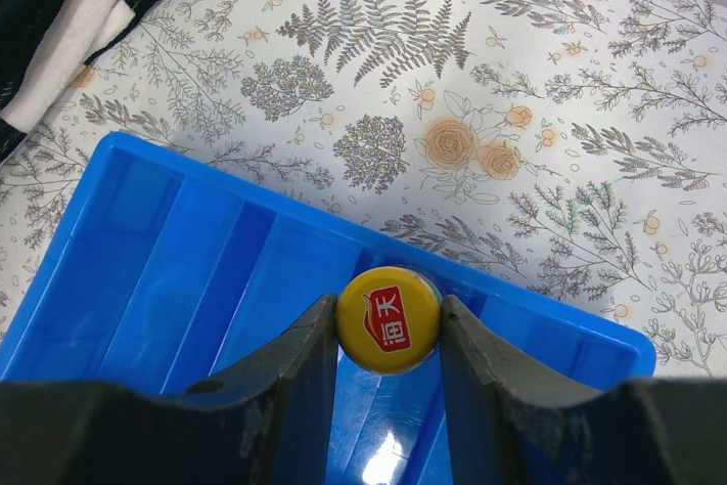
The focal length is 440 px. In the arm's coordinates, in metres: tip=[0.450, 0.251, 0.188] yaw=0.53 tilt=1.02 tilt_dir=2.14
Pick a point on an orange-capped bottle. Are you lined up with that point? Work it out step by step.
Orange-capped bottle: at (389, 317)
Where the gripper would land if it went straight down: (389, 305)
Gap right in the image ≈ 0.001 m
Gap up in the image ≈ -0.004 m
Image right, in the arm's axes = (cos(yaw), sin(yaw)) = (cos(0.53), sin(0.53)) = (0.863, 0.506)
Image up, in the arm's axes = (-sin(yaw), cos(yaw)) = (-0.506, 0.863)
Move = gap right * image right + gap up * image up = 0.001 * (0.863, 0.506) + (-0.004) * (-0.506, 0.863) = (0.003, -0.003) m
New position = tip + move = (0.450, 0.251) + (0.003, -0.003) = (0.453, 0.248) m
Length of the move = sqrt(0.003^2 + (-0.003)^2) = 0.004 m
Lined up (within 0.02 m)? 0.004 < 0.02, so yes
